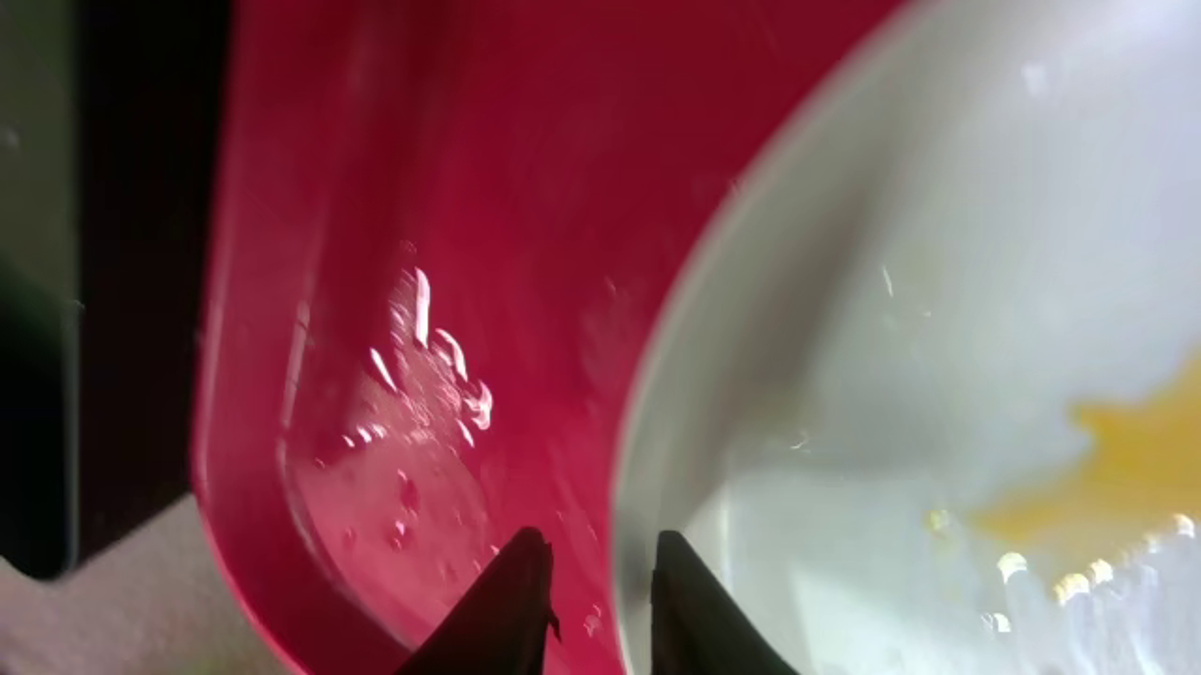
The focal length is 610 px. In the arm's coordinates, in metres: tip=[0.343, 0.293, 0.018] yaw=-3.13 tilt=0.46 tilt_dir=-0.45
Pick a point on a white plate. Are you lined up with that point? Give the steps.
White plate: pixel (941, 287)
Where the gripper would land: (636, 503)
Gap right in the image ≈ 0.045 m
Gap up in the image ≈ 0.043 m
Image right, in the arm's axes = (cos(yaw), sin(yaw)) = (cos(-3.13), sin(-3.13)) = (-1.000, -0.012)
Image up, in the arm's axes = (-sin(yaw), cos(yaw)) = (0.012, -1.000)
Move = gap right × image right + gap up × image up = 0.045 × (-1.000, -0.012) + 0.043 × (0.012, -1.000) = (-0.044, -0.044) m
Goal = tip + move = (0.343, 0.293) + (-0.044, -0.044) = (0.299, 0.249) m
Distance to move = √((-0.044)² + (-0.044)²) = 0.062 m
Lined up (within 0.02 m)? 0.062 ≥ 0.02, so no
